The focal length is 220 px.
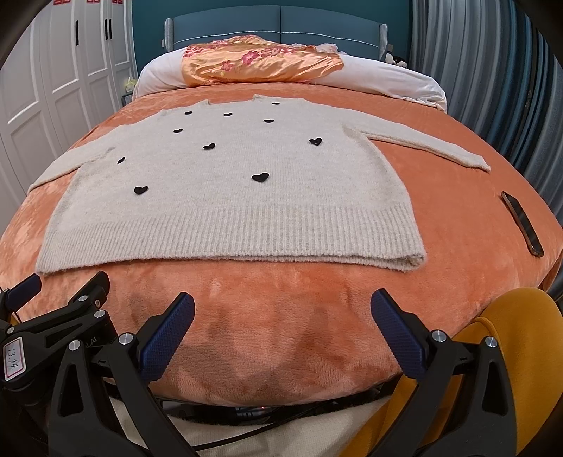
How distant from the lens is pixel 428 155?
0.342 m

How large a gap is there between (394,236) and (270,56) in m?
0.953

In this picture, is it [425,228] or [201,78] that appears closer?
[425,228]

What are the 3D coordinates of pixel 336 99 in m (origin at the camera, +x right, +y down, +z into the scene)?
(0.177, -0.414, 0.591)

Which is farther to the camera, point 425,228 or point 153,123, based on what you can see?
point 153,123

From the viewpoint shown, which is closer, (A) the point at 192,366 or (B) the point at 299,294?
(A) the point at 192,366

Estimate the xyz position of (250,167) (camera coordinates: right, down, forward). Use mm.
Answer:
(-38, -76, 258)

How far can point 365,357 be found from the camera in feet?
0.405

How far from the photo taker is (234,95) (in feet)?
1.980

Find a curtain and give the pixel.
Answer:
(493,70)

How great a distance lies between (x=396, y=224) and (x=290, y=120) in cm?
30.0

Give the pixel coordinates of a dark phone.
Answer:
(523, 222)

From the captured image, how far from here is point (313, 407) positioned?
0.398 ft

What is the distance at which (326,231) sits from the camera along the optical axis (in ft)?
0.609

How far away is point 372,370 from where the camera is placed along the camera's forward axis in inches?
4.64

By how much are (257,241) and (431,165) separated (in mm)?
340

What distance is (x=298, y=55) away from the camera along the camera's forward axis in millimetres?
722

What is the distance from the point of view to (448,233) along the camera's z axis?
0.200m

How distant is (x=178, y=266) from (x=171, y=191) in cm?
10.4
